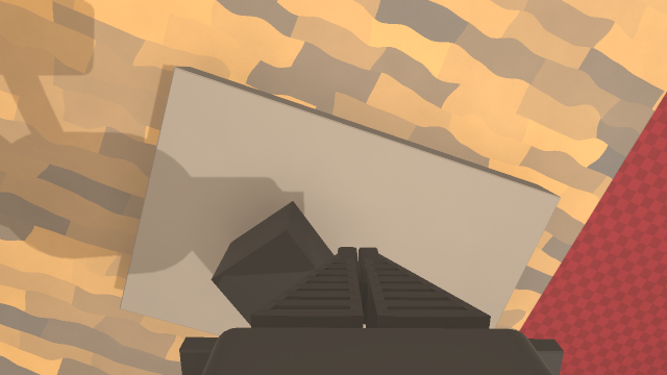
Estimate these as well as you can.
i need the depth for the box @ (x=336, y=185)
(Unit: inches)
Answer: 9.6
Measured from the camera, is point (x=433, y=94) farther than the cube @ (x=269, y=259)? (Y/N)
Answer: Y
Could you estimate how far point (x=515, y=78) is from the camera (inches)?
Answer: 10.2
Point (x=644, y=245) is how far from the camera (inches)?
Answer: 39.6
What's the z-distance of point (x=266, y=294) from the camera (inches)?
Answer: 8.3
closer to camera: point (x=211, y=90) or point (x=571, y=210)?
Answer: point (x=211, y=90)
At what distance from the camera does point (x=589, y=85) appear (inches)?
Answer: 10.3
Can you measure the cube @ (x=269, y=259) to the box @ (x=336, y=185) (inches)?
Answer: 2.5
